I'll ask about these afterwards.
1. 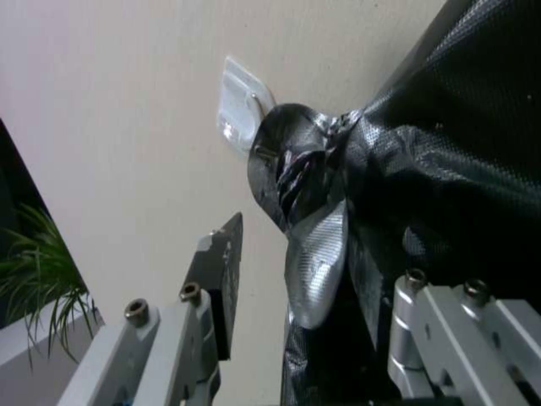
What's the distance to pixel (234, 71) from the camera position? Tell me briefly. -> Pixel (234, 71) lies at roughly 0.196 metres from the camera.
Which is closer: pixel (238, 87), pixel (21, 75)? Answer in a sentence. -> Between pixel (238, 87) and pixel (21, 75), the one closer to the camera is pixel (238, 87).
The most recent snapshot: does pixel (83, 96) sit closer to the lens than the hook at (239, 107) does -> no
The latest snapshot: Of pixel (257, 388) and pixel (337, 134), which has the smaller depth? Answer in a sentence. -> From the camera's viewpoint, the closer of pixel (257, 388) and pixel (337, 134) is pixel (337, 134).
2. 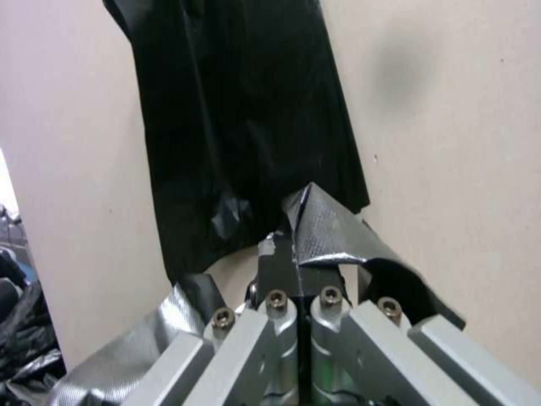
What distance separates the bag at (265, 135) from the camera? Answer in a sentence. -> The range from the camera to the bag at (265, 135) is 0.391 metres.
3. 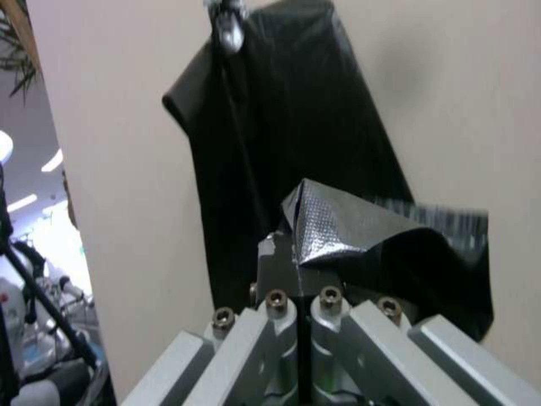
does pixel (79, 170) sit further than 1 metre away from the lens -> no
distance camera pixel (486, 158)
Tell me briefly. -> The camera is separated from pixel (486, 158) by 0.337 metres.
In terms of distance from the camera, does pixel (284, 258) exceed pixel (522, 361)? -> no
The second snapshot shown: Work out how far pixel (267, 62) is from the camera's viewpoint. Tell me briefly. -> Pixel (267, 62) sits 0.367 metres from the camera.
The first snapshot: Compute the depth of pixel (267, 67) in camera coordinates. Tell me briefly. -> Pixel (267, 67) is at a depth of 0.180 metres.
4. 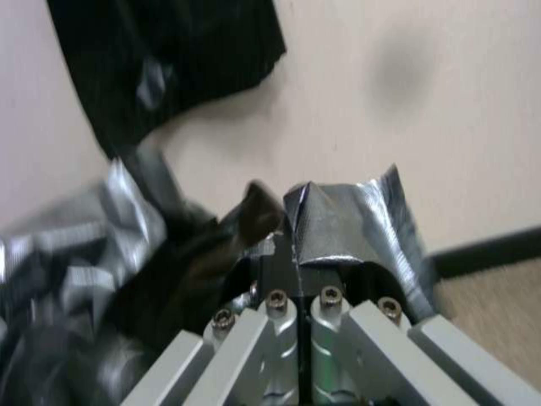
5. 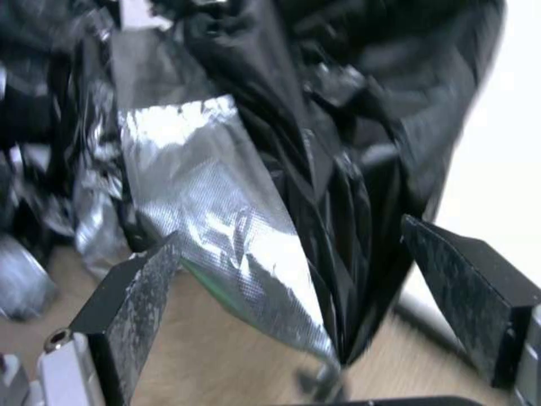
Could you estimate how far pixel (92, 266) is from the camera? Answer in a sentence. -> The estimated depth of pixel (92, 266) from the camera is 0.497 metres.
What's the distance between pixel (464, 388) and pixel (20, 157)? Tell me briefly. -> Straight-line distance, pixel (464, 388) to pixel (20, 157): 0.845 metres.
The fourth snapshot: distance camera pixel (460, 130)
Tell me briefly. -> Pixel (460, 130) appears at a camera distance of 0.473 metres.
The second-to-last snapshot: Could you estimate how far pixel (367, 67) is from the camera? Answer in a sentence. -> The distance between the camera and pixel (367, 67) comes out to 0.443 metres.
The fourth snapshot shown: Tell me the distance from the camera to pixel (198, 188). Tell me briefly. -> The z-distance from the camera to pixel (198, 188) is 0.537 metres.
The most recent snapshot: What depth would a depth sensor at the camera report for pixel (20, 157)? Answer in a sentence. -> The estimated depth of pixel (20, 157) from the camera is 0.446 metres.
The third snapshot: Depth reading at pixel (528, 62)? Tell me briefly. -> Pixel (528, 62) is at a depth of 0.313 metres.
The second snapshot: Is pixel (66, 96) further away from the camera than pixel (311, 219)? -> yes
